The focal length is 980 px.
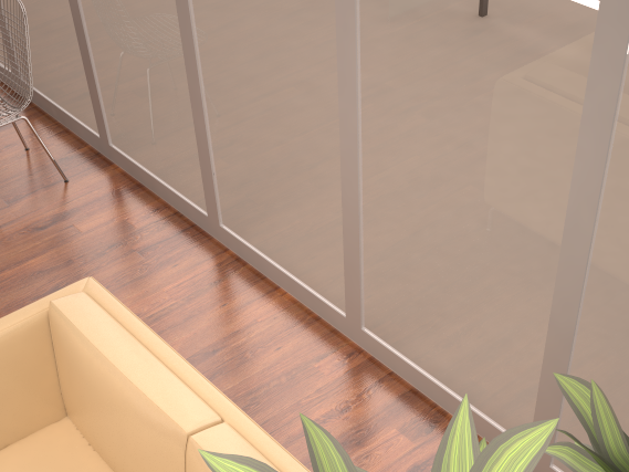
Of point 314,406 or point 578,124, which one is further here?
point 314,406

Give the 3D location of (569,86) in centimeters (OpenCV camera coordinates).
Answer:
(68, -39, 270)

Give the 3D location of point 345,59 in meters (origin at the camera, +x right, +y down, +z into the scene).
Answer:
(0.11, -0.58, 3.43)

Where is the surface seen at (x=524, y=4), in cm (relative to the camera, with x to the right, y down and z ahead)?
(56, -60, 272)

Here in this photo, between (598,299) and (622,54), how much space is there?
2.44 feet

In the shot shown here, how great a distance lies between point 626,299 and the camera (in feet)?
9.24

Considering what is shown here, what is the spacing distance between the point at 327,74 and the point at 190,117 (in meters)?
1.14

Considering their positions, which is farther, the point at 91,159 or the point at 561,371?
the point at 91,159

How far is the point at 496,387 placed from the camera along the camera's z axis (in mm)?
3481

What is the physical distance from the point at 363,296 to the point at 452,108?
3.57 ft

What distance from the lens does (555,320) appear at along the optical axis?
3082 millimetres

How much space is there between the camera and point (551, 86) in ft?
9.03

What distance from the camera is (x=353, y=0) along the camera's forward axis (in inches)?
129

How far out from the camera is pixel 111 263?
15.5ft

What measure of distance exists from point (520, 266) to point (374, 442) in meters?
0.99

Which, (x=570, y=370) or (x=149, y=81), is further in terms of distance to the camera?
(x=149, y=81)

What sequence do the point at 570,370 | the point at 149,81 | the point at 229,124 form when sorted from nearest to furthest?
1. the point at 570,370
2. the point at 229,124
3. the point at 149,81

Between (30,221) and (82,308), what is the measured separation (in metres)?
2.06

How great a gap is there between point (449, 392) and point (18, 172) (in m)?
2.88

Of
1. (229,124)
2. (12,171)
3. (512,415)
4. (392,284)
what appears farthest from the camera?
(12,171)

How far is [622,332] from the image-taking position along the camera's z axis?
288cm

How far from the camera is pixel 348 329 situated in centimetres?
415

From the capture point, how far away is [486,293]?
10.9 feet
